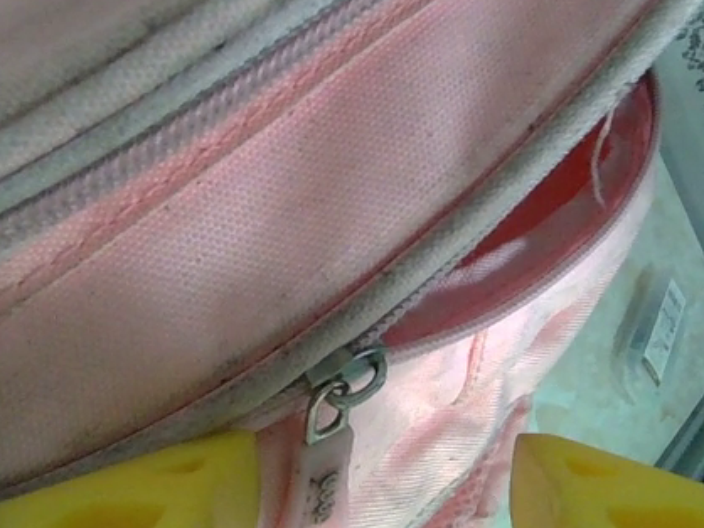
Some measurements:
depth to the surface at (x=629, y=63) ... 9 centimeters
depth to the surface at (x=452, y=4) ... 9 centimeters
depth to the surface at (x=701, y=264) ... 63 centimeters
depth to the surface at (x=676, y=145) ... 70 centimeters
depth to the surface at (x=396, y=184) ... 9 centimeters
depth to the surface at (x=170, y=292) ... 8 centimeters
